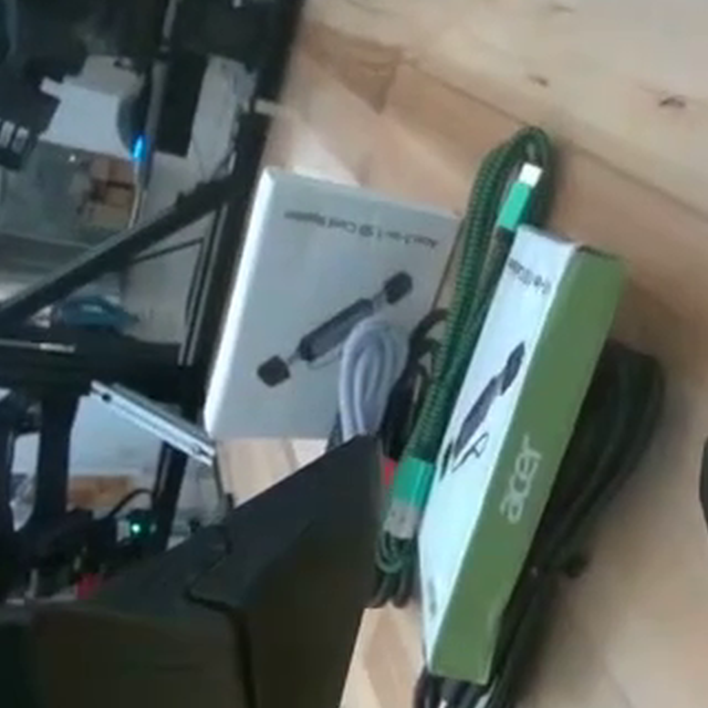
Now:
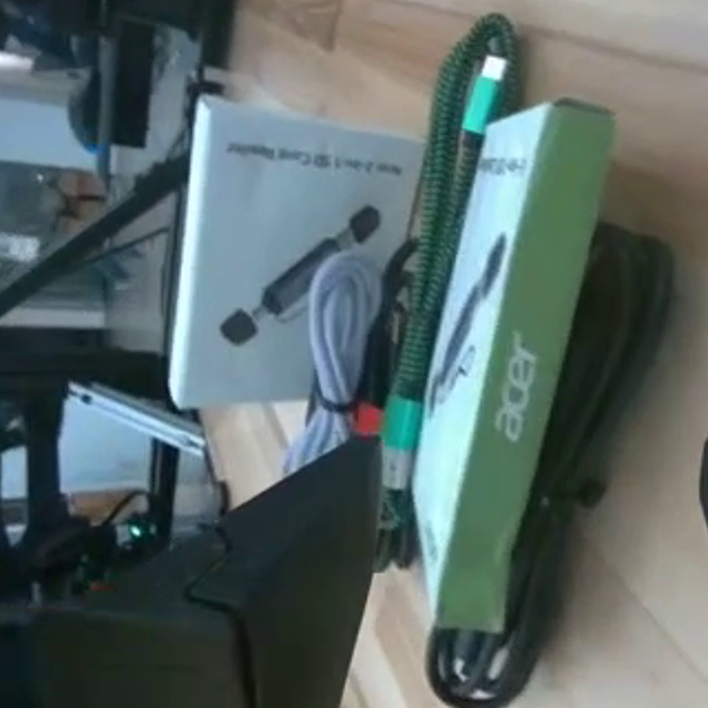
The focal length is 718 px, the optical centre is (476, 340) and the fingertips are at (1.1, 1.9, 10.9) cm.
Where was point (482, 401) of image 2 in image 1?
[490, 488]
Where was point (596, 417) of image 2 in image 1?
[589, 499]
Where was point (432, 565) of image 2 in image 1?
[430, 620]
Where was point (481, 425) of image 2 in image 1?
[487, 508]
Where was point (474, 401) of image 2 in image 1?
[483, 485]
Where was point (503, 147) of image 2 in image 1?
[531, 260]
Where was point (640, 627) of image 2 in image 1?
[606, 691]
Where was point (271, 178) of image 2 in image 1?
[319, 242]
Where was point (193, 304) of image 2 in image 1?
[235, 348]
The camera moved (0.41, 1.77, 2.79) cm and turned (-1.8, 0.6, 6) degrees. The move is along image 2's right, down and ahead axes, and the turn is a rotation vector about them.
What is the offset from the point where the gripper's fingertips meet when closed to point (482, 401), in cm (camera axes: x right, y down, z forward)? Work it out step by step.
Same point in image 1: (490, 488)
Lens distortion: small
Without the rotation = (490, 488) rotated by (1.8, -0.6, -6) degrees = (497, 463)
Disparity in y = 463 - 401 = 62 px
Pixels from centre = 463 - 340 = 123 px
Depth = (focal length × move down - pixels from centre × move ahead) / disparity = (718 × 1.77 - 123 × 2.79) / 62 = (1270.86 - 343.17) / 62 = 927.69 / 62 = 15.0 cm
Right of the camera = (x - centre x) × depth / focal length = (482 - 476) × 15.0 / 718 = 0.1 cm
Down from the camera = (y - centre y) × depth / focal length = (401 - 340) × 15.0 / 718 = 1.3 cm
From the fingertips = (right, down, depth) - fingertips = (0.1, 1.3, 15.0) - (1.1, 1.9, 10.9) = (-1.0, -0.6, 4.1) cm
Between the fingers? no
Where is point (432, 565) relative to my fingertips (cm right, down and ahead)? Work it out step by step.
Same point in image 1: (430, 620)
Lens distortion: small
Without the rotation = (430, 620) rotated by (1.8, -0.6, -6) degrees = (451, 598)
Disparity in y = 598 - 565 = 33 px
Pixels from centre = 598 - 340 = 258 px
Depth = (focal length × move down - pixels from centre × move ahead) / disparity = (718 × 1.77 - 258 × 2.79) / 33 = (1270.86 - 719.82) / 33 = 551.04 / 33 = 16.7 cm
Right of the camera = (x - centre x) × depth / focal length = (432 - 476) × 16.7 / 718 = -1.0 cm
Down from the camera = (y - centre y) × depth / focal length = (565 - 340) × 16.7 / 718 = 5.2 cm
From the fingertips = (right, down, depth) - fingertips = (-1.0, 5.2, 16.7) - (1.1, 1.9, 10.9) = (-2.1, 3.3, 5.8) cm
Between the fingers? no
